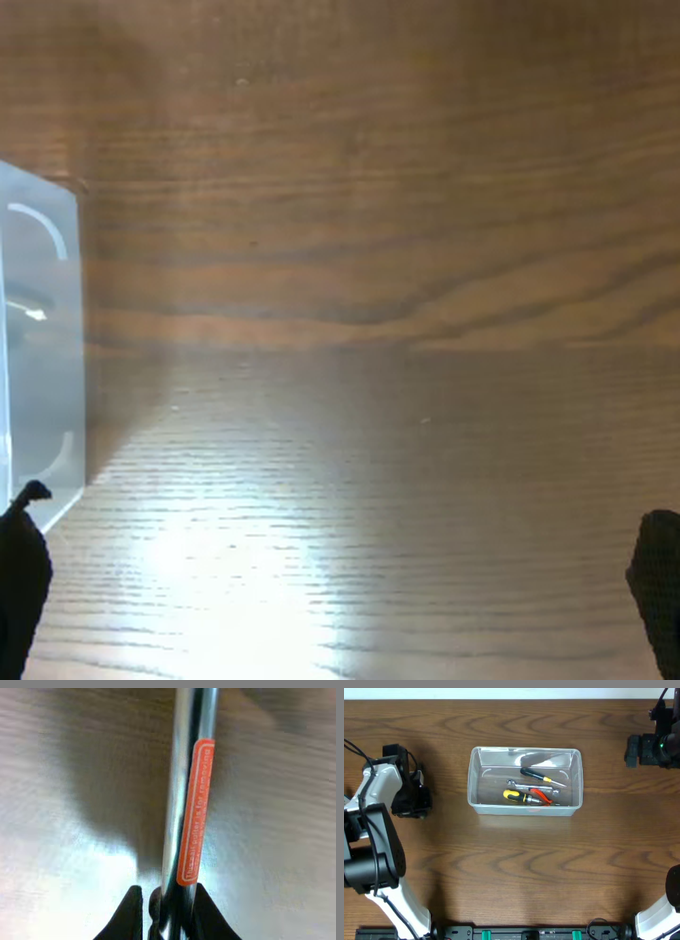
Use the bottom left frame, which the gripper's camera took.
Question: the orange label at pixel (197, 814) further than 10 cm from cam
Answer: No

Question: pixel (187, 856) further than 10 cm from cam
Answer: No

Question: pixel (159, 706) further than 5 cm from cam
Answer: Yes

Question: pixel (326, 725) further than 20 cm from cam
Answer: No

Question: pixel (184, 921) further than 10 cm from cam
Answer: No

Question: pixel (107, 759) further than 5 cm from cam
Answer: Yes

